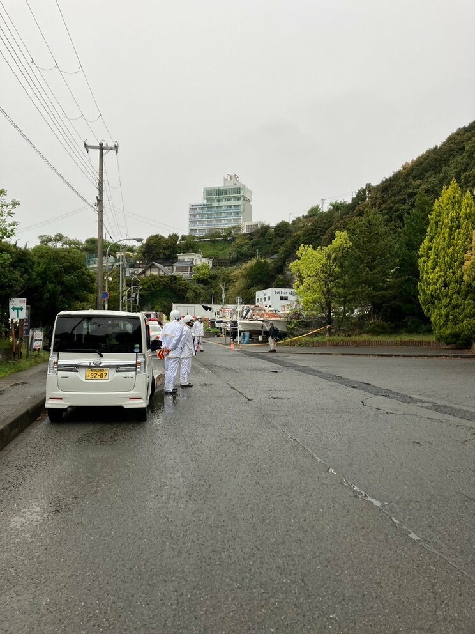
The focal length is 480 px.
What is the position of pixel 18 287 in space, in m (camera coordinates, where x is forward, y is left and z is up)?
(17.53, 7.91, 1.07)

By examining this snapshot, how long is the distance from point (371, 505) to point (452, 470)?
1.55 m

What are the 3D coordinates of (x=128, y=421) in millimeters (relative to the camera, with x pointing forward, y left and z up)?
(7961, 1800, -1716)

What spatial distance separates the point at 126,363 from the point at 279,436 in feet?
8.99

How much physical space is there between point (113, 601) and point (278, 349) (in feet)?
80.2

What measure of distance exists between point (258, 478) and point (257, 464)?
47 centimetres

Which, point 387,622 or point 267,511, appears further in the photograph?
point 267,511

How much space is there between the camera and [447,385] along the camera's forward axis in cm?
1234

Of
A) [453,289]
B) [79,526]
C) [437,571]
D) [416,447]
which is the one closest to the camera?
[437,571]

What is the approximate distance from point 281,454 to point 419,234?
30.0 m

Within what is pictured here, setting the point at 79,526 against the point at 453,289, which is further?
the point at 453,289

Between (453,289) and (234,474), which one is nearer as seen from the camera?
(234,474)

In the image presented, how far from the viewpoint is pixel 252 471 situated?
17.0 feet

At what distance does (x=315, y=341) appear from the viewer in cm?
2859

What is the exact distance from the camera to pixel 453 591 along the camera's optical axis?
9.43 ft

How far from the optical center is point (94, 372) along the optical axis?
7672 mm

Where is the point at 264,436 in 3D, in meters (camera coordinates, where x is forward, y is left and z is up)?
(6.78, -0.38, -1.68)

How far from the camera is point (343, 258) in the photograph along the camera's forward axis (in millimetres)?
30125

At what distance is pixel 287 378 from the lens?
1393cm

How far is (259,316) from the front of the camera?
37.5 meters

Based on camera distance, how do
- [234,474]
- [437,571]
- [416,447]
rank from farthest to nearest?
[416,447] → [234,474] → [437,571]

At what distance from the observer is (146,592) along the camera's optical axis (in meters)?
2.87

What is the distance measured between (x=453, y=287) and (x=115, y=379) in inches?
832
